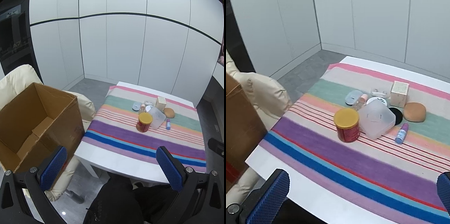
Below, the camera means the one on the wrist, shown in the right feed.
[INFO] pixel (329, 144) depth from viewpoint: 418 millimetres
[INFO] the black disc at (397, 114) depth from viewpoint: 436 millimetres
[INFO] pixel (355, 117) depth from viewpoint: 384 millimetres
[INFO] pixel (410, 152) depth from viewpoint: 368 millimetres
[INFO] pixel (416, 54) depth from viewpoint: 1150 millimetres
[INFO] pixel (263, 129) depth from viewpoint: 472 millimetres
